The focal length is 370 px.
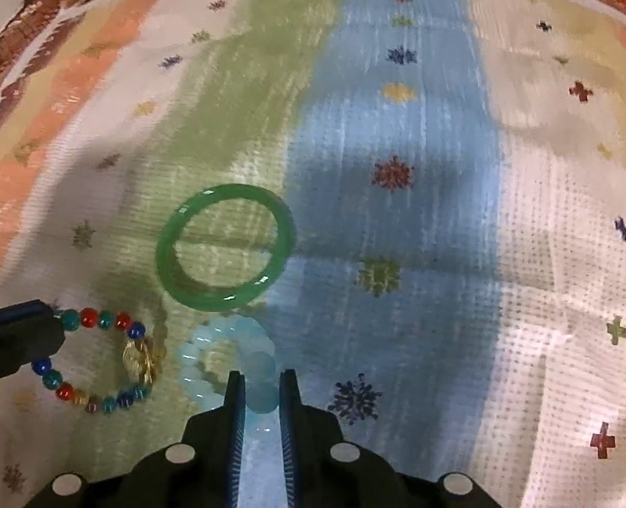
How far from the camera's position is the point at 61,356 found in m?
0.177

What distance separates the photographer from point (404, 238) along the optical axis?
17.7cm

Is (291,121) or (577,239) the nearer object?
(577,239)

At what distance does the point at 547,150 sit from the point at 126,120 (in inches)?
11.63

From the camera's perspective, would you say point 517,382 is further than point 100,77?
No

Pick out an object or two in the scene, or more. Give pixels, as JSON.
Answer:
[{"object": "pale blue bead bracelet", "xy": [226, 354]}]

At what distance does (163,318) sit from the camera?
0.179 m

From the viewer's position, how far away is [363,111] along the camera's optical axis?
8.25 inches

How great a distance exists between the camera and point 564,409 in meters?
0.132

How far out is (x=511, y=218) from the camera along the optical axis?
0.173 metres

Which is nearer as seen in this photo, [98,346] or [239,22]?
[98,346]

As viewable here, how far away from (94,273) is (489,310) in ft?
0.724

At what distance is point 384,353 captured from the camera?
15.7 cm

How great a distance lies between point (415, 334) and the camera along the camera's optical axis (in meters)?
0.158

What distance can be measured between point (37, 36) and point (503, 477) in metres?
0.818

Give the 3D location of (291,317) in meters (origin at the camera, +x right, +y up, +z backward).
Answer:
(-0.010, -0.030, -0.170)

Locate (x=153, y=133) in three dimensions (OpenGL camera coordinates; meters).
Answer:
(-0.111, 0.089, -0.235)

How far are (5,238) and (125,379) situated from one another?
0.609ft
